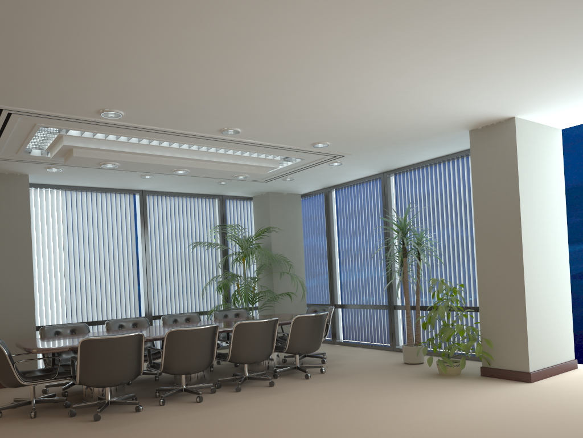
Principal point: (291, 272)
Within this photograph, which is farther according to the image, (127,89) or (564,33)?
(127,89)

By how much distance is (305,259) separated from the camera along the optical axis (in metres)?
10.6

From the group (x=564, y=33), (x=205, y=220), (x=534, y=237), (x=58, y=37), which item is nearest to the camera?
(x=58, y=37)

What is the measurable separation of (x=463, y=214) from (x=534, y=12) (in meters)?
4.25

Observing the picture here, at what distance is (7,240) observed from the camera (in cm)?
716

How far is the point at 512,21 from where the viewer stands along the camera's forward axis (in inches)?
138

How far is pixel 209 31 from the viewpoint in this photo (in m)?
3.42

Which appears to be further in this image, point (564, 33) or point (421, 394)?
point (421, 394)

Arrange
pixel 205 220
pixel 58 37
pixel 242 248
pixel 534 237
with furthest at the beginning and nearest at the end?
pixel 205 220 → pixel 242 248 → pixel 534 237 → pixel 58 37

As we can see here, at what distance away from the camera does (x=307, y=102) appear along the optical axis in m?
4.92

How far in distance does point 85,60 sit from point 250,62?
1237mm

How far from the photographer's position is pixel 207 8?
123 inches

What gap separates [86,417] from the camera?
5203 mm

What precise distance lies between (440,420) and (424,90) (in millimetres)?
3054

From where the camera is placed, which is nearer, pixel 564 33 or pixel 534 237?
pixel 564 33

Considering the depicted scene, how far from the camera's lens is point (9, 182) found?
720cm

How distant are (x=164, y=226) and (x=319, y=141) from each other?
4.13 m

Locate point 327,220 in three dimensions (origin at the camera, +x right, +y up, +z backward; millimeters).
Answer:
(703, 1011, -9759)

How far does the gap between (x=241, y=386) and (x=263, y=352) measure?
55 centimetres

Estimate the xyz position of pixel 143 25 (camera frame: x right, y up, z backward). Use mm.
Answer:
(-975, 1622, -3301)

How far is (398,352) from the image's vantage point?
8.40 m

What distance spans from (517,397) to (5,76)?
18.0ft

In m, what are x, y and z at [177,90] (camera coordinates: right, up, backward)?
(-1.01, 1.61, -4.46)
